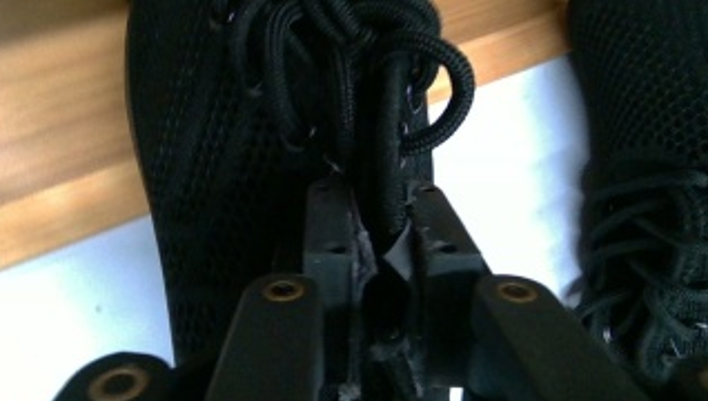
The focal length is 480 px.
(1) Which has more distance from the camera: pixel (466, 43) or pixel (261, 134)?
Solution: Pixel (466, 43)
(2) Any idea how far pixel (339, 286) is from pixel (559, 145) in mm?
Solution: 182 millimeters
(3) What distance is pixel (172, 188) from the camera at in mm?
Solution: 128 millimeters
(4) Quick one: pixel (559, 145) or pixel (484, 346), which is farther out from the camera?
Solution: Pixel (559, 145)
